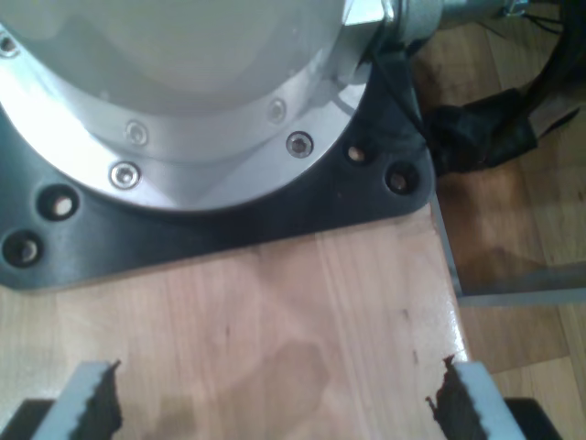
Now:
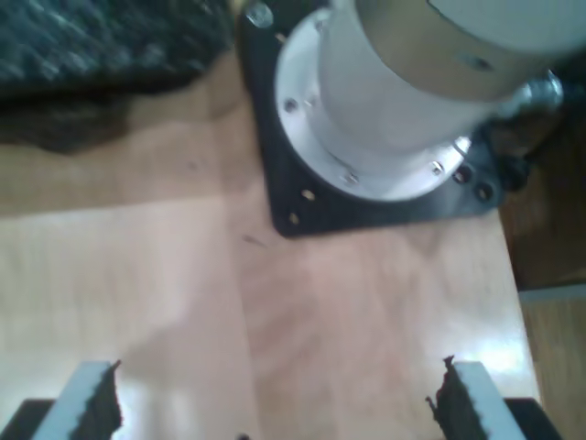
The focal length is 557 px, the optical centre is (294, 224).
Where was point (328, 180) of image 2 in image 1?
[80, 176]
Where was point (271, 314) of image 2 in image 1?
out of view
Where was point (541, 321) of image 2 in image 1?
[570, 310]
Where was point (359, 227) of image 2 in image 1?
[160, 261]
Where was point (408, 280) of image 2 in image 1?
[262, 352]
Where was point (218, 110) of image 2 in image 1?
out of view
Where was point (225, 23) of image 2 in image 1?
out of view
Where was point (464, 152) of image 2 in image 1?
[353, 109]
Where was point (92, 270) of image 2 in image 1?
out of view
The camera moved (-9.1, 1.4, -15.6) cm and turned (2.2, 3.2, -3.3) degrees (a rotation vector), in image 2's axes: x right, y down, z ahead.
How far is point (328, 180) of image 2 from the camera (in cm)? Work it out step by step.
Same point in image 1: (80, 176)
Lens distortion: small
With the camera's turn undone = (80, 176) rotated by (-2.2, -3.2, 3.3) degrees = (47, 183)
Disparity in x = 47 − 328 = -281 px
Pixels from centre = 47 − 294 = -247 px
Depth = (focal length × move right − pixels from centre × move ahead) ÷ disparity = (557 × (-9.1) − (-247) × (-15.6)) ÷ (-281) = (-5068.7 − 3853.2) ÷ (-281) = -8921.9 ÷ (-281) = 31.8 cm
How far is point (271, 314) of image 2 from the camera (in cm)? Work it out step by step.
Same point in image 1: out of view, so can't triangulate
Depth by eye ≈ 31.5 cm
